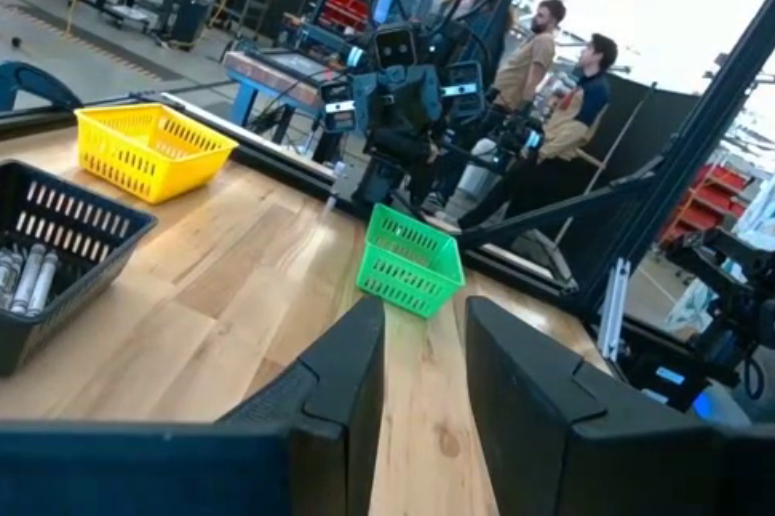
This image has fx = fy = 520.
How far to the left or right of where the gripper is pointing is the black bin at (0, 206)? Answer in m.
left by 0.280
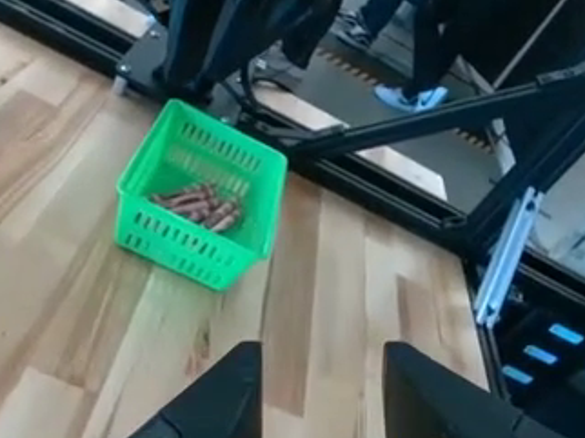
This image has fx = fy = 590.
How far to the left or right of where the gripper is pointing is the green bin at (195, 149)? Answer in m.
left by 0.081
